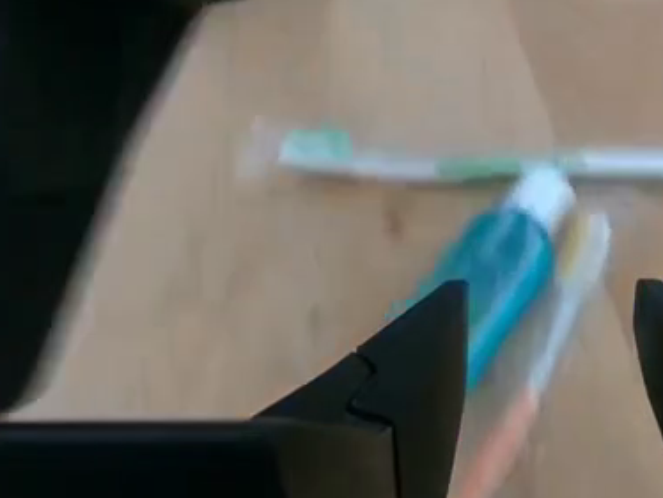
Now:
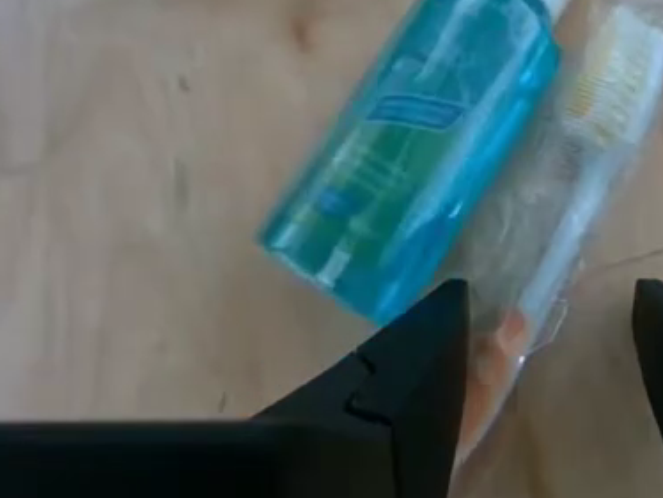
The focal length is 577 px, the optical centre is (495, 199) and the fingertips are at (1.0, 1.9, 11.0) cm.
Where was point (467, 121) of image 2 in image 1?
[501, 294]
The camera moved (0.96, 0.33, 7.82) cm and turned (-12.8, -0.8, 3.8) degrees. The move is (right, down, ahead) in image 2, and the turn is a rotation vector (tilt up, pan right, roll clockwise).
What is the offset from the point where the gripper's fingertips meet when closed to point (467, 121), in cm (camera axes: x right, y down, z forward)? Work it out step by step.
Match in image 1: (501, 294)
Lens distortion: small
Without the rotation = (501, 294) rotated by (12.8, 0.8, -3.8) degrees = (511, 163)
Shift in x = 511 - 467 = 44 px
Pixels from centre = 511 - 495 = 16 px
Depth = (focal length · move right - pixels from centre · move ahead) / shift = (577 · 0.96 - 16 · 7.82) / 44 = (553.92 - 125.12) / 44 = 428.8 / 44 = 9.7 cm
Right of the camera = (x - centre x) · depth / focal length = (467 - 495) · 9.7 / 577 = -0.5 cm
Down from the camera = (y - centre y) · depth / focal length = (121 - 199) · 9.7 / 577 = -1.3 cm
Offset = (right, down, depth) - fingertips = (-0.5, -1.3, 9.7) - (1.0, 1.9, 11.0) = (-1.5, -3.2, -1.3) cm
Between the fingers? no
